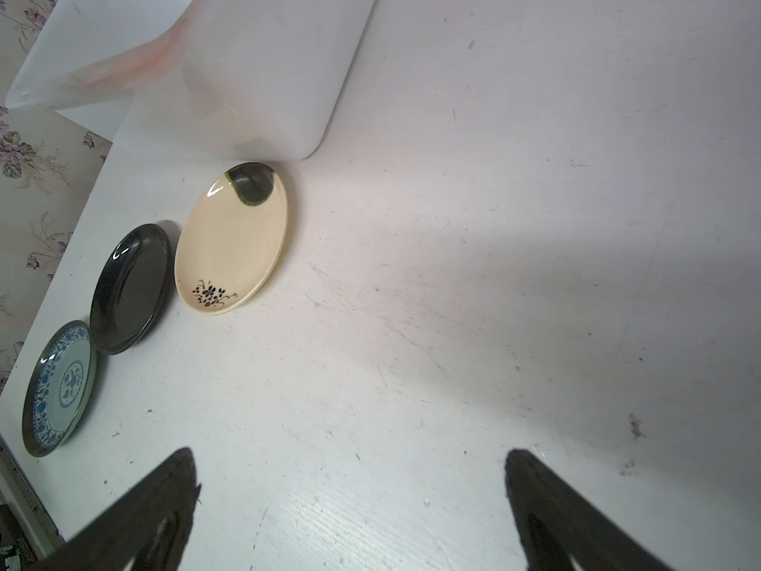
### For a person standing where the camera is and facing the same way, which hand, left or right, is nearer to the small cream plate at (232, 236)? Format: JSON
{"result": "left"}

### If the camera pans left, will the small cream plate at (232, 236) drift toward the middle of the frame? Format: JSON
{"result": "yes"}

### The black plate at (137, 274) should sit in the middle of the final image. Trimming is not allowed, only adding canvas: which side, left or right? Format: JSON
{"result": "left"}

